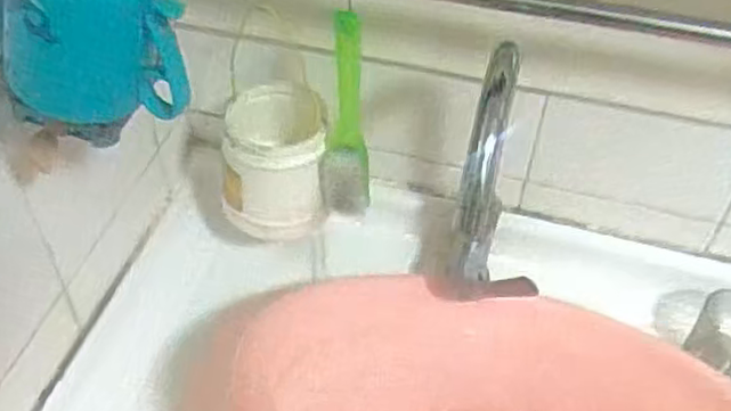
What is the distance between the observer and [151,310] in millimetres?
826

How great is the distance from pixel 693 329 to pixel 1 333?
2.205ft

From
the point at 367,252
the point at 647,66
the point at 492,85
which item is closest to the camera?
the point at 492,85

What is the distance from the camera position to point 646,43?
0.720 m

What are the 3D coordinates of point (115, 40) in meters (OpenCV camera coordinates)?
(-0.134, -0.089, 0.418)

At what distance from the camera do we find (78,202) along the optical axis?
73.1 centimetres

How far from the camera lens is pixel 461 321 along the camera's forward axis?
852 mm

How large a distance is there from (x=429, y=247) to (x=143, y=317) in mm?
321

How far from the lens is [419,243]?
0.900m

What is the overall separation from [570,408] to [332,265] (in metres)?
0.303

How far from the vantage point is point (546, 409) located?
835 mm

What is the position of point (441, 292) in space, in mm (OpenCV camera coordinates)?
(82, 93, 844)

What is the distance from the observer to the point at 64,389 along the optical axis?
0.740 metres

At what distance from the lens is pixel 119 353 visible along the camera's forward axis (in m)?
0.794

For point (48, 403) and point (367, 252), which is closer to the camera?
point (48, 403)

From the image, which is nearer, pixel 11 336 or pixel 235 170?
pixel 11 336

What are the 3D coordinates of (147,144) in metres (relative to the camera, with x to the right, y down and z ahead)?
(-0.237, -0.067, 0.849)

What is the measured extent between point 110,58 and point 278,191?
0.386 meters

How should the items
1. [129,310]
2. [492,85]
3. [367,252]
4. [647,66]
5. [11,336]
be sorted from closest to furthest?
1. [492,85]
2. [11,336]
3. [647,66]
4. [129,310]
5. [367,252]

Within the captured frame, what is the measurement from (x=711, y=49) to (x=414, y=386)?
449 millimetres

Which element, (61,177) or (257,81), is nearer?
(61,177)

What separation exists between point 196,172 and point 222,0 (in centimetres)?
29.8

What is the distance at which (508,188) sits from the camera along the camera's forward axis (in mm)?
856
